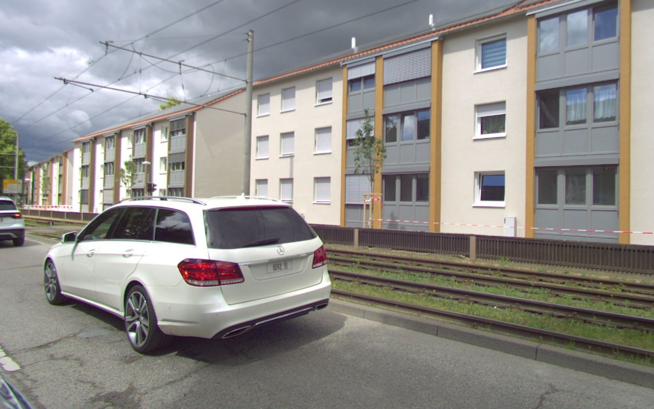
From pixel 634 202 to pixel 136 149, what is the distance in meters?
37.2

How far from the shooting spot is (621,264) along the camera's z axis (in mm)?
8592

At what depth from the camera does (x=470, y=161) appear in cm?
1662

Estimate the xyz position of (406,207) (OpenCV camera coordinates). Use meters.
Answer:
(3.53, 0.11, 18.25)

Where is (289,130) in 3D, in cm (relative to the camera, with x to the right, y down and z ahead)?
(-216, -420, 2431)

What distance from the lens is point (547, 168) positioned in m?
14.3

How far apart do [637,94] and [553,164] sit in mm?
3207

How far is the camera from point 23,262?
33.5ft

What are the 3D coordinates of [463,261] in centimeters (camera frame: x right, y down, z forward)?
(359, 144, 1081)

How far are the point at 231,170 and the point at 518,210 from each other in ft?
79.2

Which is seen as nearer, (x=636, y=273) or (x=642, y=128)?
(x=636, y=273)

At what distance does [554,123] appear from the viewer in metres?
15.5

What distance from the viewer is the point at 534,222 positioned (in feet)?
47.4

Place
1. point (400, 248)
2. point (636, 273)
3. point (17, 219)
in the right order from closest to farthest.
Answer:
point (636, 273) < point (400, 248) < point (17, 219)

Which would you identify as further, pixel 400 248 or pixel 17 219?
pixel 17 219

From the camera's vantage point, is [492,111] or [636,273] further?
[492,111]

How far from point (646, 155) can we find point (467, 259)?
281 inches

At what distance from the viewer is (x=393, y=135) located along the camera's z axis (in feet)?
64.7

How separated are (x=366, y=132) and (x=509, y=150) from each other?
5.62 m

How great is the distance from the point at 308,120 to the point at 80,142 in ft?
128

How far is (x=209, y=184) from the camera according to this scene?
1288 inches

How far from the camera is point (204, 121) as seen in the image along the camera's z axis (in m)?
32.2

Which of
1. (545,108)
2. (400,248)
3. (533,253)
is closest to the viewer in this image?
(533,253)
